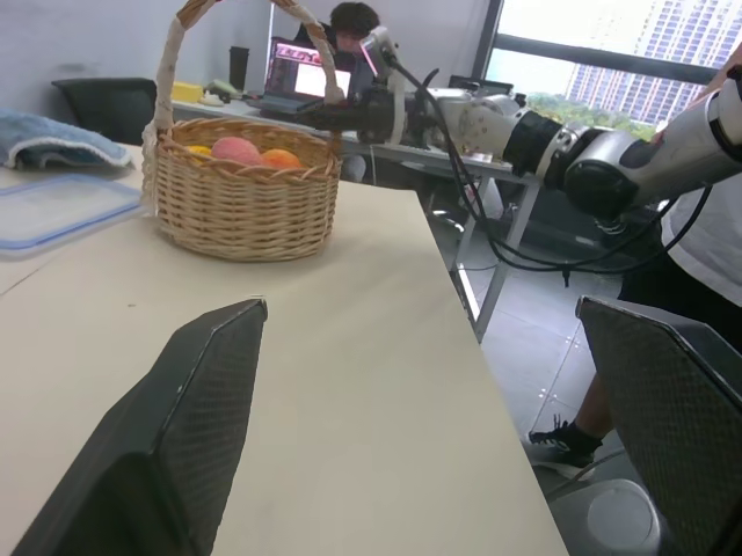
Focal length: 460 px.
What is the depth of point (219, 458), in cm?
7.2
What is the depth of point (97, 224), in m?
0.493
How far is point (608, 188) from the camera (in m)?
0.407
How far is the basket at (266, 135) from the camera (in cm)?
46.7
